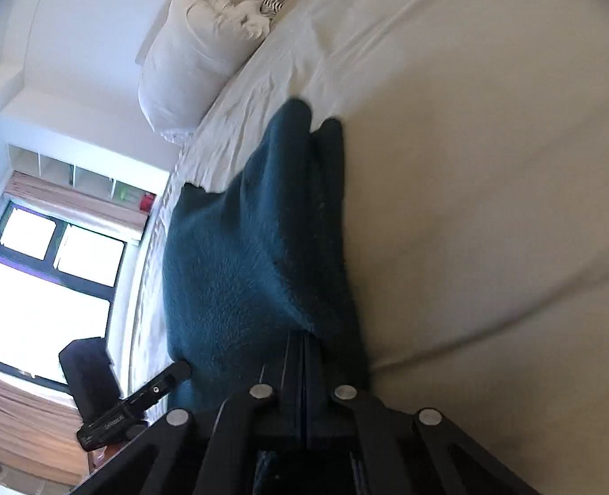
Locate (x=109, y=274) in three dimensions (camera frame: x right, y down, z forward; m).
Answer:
(-1.794, 0.210, 2.061)

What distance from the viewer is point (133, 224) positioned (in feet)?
7.136

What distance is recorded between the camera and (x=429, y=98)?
13.5cm

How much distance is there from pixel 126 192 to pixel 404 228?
103.77 inches

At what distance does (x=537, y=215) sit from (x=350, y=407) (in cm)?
9.5

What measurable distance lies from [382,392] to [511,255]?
0.253ft

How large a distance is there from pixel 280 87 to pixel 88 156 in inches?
82.51

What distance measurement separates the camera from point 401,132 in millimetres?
146

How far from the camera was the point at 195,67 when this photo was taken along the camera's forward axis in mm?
841

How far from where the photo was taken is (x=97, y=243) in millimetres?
2064

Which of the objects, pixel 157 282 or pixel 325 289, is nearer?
pixel 325 289

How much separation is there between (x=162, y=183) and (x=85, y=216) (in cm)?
84.5

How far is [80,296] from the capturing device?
5.855ft

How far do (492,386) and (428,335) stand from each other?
0.115 ft

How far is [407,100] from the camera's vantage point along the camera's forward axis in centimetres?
15.0

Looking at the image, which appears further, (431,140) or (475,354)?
(431,140)

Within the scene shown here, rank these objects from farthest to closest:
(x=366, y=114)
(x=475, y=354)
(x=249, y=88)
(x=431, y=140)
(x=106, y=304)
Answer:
(x=106, y=304) > (x=249, y=88) > (x=366, y=114) > (x=431, y=140) > (x=475, y=354)

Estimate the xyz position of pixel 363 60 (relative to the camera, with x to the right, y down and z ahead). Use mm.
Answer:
(54, -177, 211)

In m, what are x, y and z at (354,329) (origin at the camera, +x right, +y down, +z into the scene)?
(0.023, 0.038, 0.123)

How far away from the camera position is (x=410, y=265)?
0.380ft

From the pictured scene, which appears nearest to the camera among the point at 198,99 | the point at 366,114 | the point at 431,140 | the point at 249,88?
the point at 431,140

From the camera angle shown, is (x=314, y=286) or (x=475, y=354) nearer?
(x=475, y=354)

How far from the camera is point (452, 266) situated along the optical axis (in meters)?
0.100
